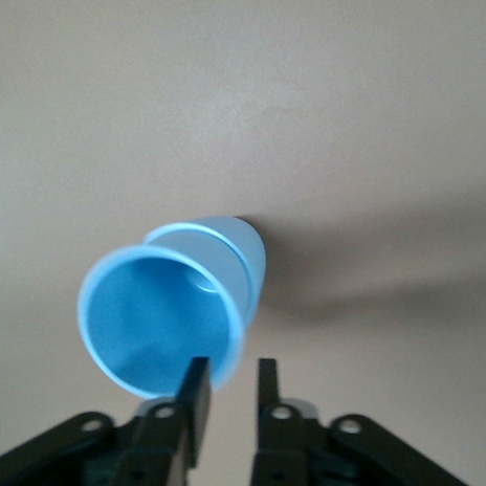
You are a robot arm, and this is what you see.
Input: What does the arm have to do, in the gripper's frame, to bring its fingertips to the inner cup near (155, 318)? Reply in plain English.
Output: 5.2 centimeters left, 0.2 centimeters up and 7.7 centimeters forward in the gripper frame.
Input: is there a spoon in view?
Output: No, no spoon.
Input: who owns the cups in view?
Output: Can't tell from the photo who owns them.
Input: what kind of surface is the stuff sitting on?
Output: It's a plain, smooth greyish-beige surface.
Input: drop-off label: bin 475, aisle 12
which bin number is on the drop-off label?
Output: bin 475
